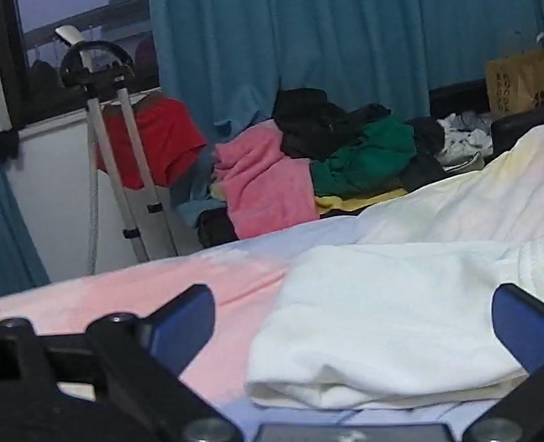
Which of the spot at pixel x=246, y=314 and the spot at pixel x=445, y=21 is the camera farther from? the spot at pixel x=445, y=21
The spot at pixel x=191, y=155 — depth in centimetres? 157cm
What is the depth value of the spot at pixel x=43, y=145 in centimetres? 196cm
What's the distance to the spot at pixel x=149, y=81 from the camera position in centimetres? 182cm
